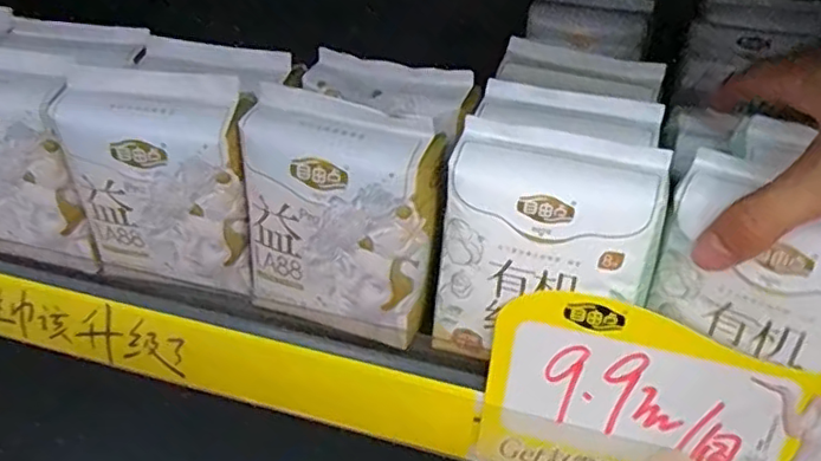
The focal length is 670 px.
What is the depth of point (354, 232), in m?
0.312
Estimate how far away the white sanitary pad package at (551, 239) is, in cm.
31.2
